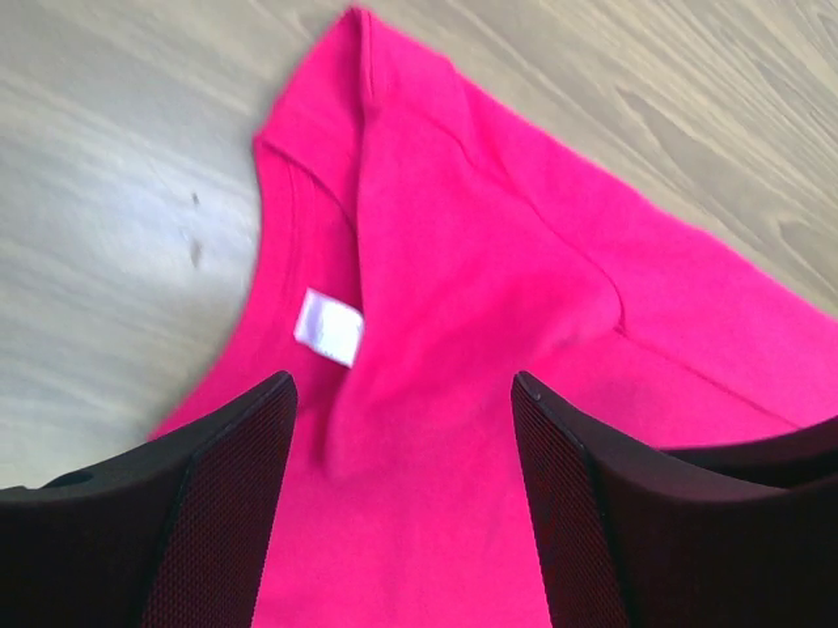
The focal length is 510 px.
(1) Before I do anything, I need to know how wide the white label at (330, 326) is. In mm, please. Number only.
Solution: 32
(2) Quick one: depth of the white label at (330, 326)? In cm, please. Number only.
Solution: 25.2
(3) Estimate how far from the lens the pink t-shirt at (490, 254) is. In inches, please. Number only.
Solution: 12.0
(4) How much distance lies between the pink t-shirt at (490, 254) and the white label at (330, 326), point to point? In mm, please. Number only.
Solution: 109
